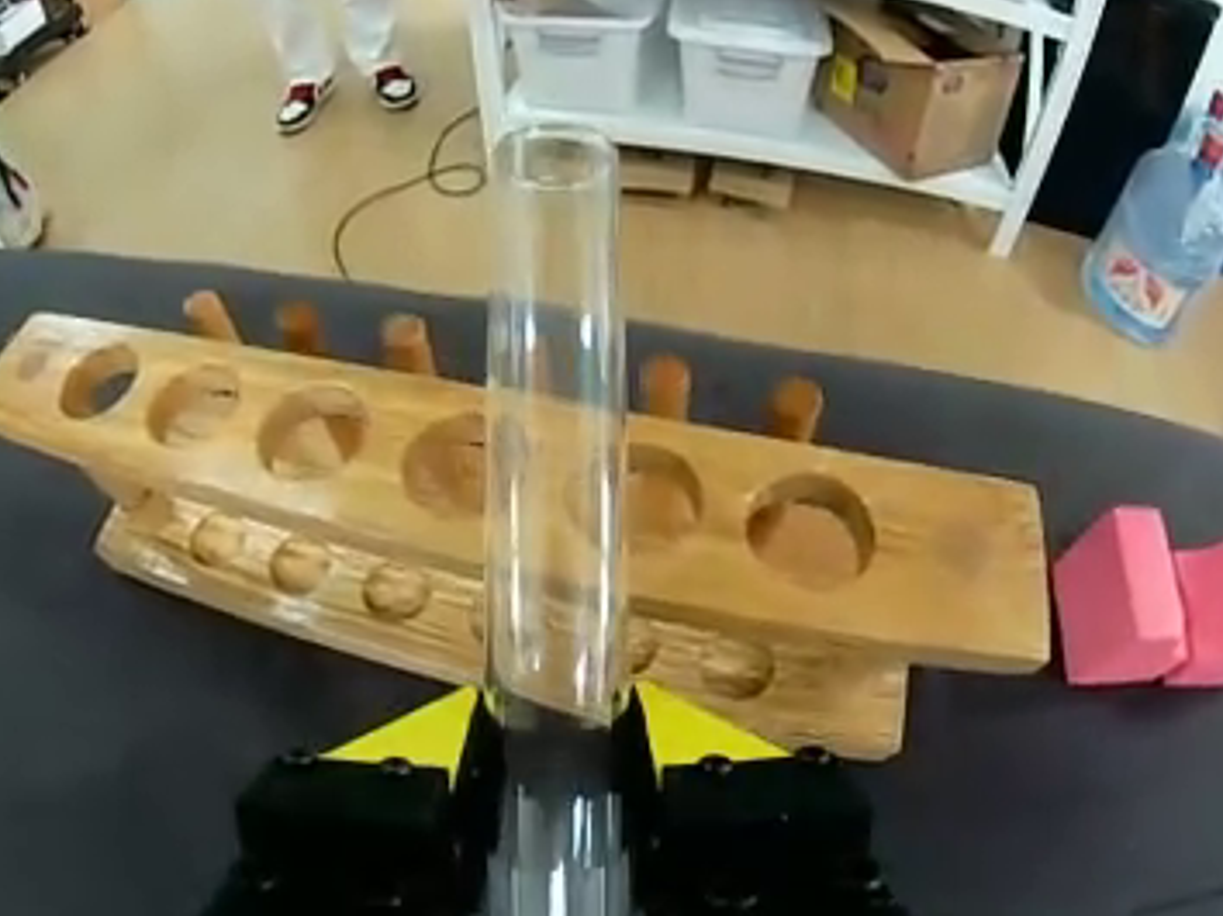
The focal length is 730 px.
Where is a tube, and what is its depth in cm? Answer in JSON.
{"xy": [557, 399], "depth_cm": 11.3}
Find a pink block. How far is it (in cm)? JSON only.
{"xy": [1117, 592], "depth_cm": 15.8}
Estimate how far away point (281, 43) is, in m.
1.684
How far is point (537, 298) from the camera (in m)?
0.116
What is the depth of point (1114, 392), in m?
1.179
